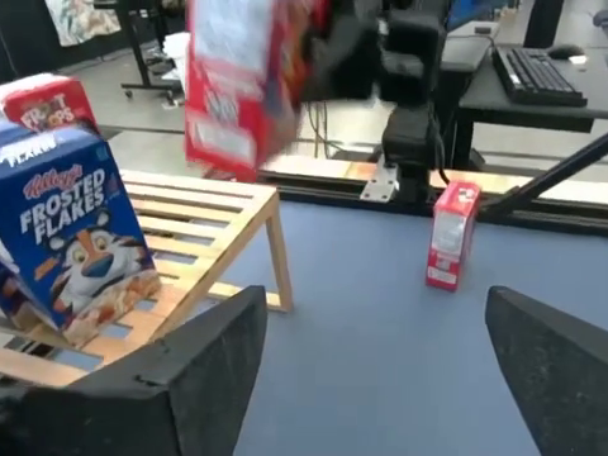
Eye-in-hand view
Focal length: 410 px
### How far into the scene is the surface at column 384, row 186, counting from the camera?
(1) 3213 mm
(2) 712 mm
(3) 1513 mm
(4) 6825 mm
(2) 712 mm

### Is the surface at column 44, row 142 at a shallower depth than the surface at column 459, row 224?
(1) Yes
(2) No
(1) Yes

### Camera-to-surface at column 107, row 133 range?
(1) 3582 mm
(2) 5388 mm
(1) 3582 mm

